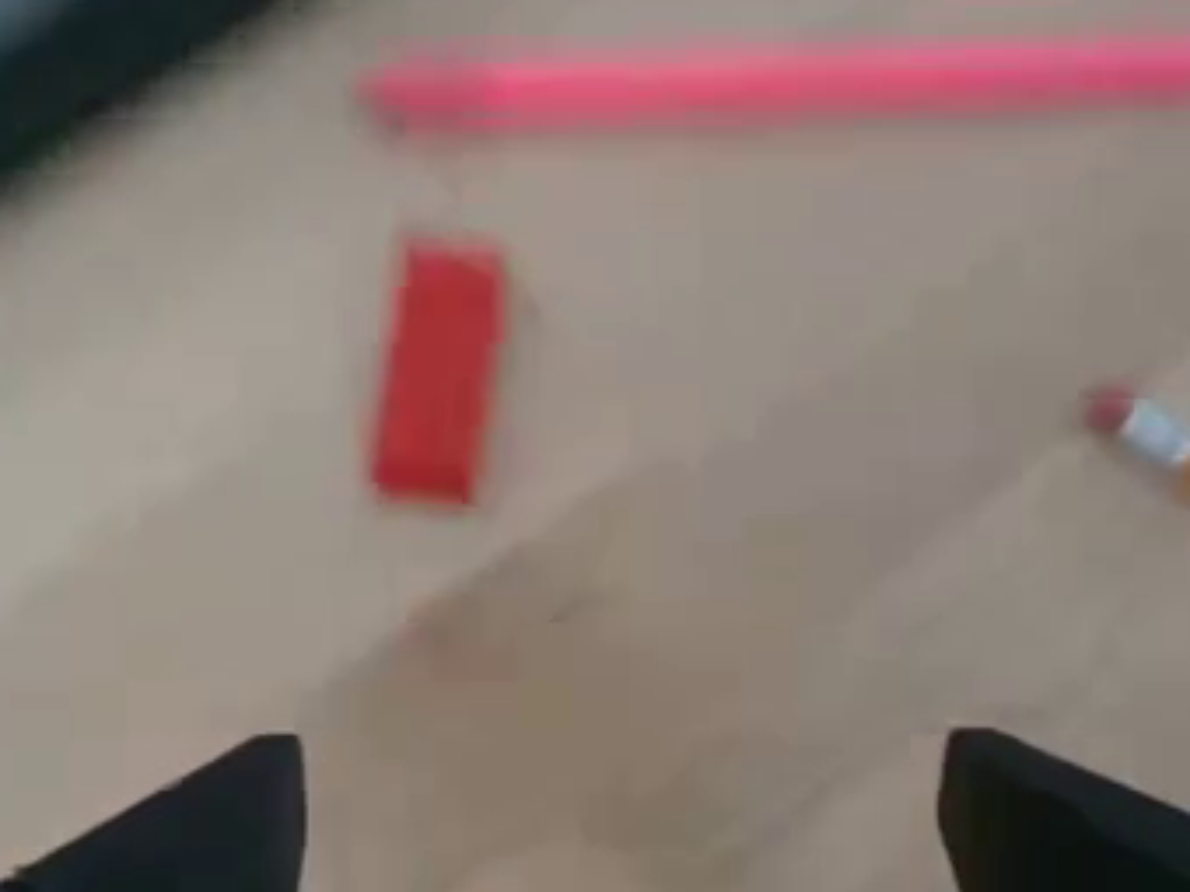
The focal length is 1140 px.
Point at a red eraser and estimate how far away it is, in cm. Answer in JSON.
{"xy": [439, 369], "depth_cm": 21.6}
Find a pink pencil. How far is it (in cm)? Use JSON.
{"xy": [799, 82], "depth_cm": 22.3}
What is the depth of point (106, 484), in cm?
22.1
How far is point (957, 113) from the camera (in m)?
0.228
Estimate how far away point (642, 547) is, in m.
0.224
